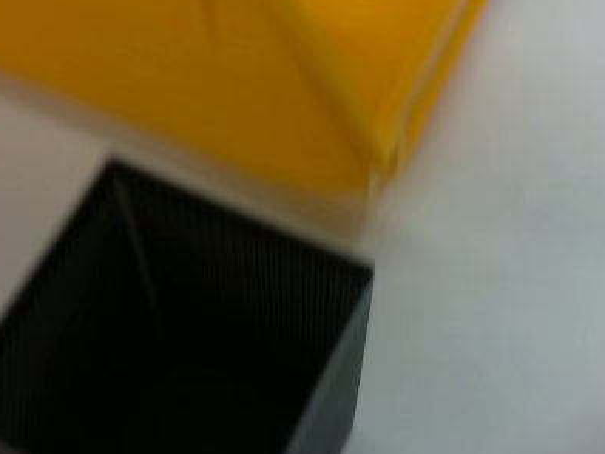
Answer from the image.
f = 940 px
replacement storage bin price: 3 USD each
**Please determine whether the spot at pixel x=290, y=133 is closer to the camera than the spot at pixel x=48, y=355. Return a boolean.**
False

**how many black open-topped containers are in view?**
There is one black open-topped container.

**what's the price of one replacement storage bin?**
One replacement storage bin costs 3 USD.

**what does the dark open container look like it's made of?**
It looks like ribbed black plastic, though the blur makes it hard to be certain.

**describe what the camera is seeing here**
A blurry close view of an open black square container with ridged inner walls, next to a yellow-orange object on a pale surface.

